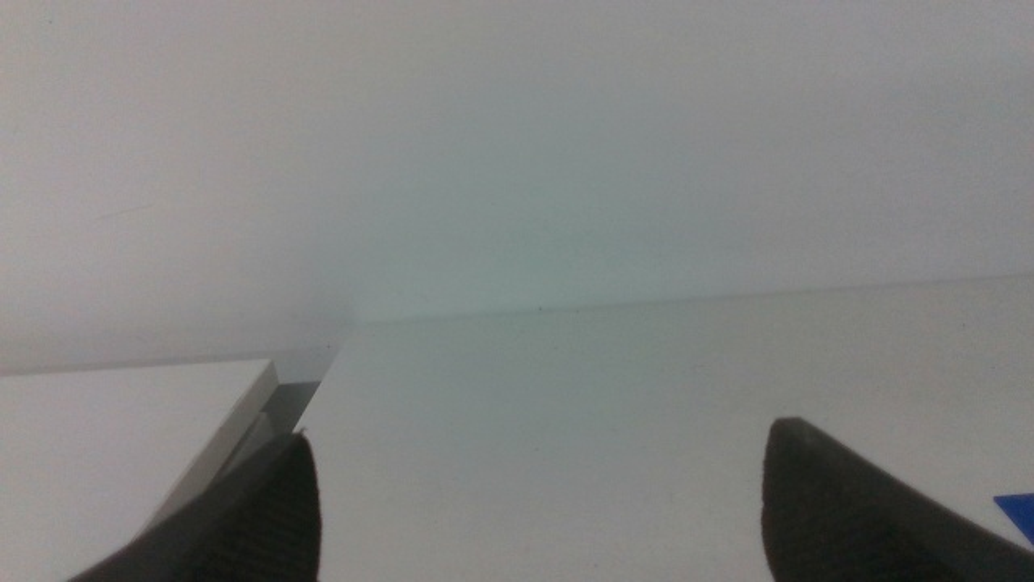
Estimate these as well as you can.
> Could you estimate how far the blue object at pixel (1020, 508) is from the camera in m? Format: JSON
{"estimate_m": 0.37}
